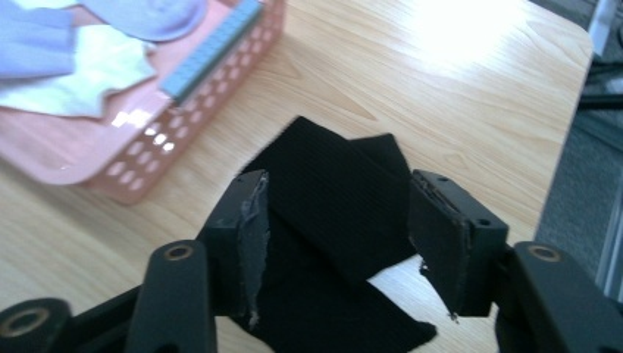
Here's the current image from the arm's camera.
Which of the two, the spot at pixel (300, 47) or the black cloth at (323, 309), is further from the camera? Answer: the spot at pixel (300, 47)
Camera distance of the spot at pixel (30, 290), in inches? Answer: 7.9 in
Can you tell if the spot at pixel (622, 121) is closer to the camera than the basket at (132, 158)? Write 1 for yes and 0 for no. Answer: 0
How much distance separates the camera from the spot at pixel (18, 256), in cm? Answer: 20.6 cm
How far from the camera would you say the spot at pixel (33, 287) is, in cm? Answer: 20.1 cm
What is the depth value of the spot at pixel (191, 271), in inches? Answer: 2.5 in
